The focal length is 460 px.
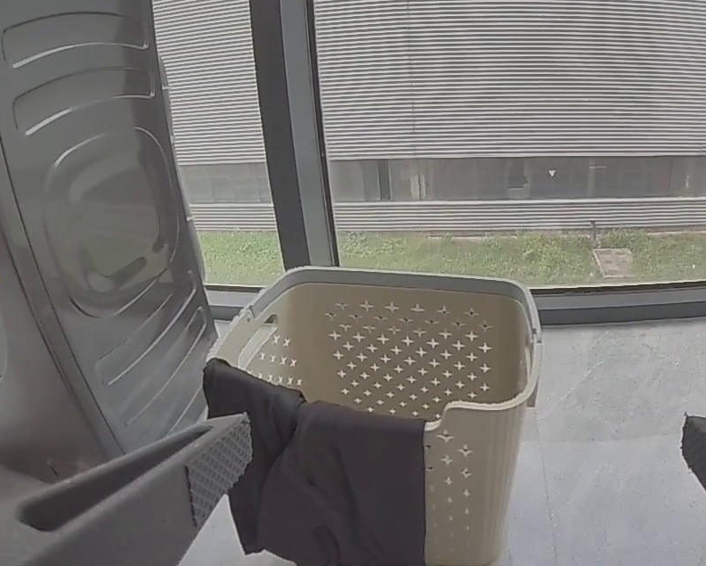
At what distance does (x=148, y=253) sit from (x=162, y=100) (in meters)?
0.268

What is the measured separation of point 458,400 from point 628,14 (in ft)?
2.745

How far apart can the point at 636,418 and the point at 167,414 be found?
2.842ft

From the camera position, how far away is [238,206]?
1.160 metres

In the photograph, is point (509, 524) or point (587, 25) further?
point (587, 25)

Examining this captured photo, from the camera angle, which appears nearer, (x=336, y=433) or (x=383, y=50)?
(x=336, y=433)

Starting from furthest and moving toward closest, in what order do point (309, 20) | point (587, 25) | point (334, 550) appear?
1. point (309, 20)
2. point (587, 25)
3. point (334, 550)

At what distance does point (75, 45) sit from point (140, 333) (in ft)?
1.483

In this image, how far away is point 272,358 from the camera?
70.6 cm

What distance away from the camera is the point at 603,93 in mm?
827

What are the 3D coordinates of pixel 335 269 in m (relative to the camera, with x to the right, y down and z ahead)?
(-0.027, -0.020, 0.714)

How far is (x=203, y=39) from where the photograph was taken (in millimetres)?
970

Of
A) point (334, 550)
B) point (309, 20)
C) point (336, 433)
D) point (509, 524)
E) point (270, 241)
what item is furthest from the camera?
point (270, 241)

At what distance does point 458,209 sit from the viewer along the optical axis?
1040 mm

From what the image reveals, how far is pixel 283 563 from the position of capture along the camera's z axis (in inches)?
26.78

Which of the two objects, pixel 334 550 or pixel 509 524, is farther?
pixel 509 524

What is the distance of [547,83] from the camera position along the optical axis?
84.6cm

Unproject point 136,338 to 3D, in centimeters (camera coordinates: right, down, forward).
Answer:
(-35.7, 9.8, 76.2)

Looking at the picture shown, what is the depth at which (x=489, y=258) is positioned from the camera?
108.7 centimetres

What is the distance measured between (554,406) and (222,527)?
634 mm

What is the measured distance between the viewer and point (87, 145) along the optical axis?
62.1 centimetres

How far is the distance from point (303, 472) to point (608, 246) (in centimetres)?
87.8

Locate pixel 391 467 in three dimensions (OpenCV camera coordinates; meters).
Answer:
(0.036, 0.200, 0.496)
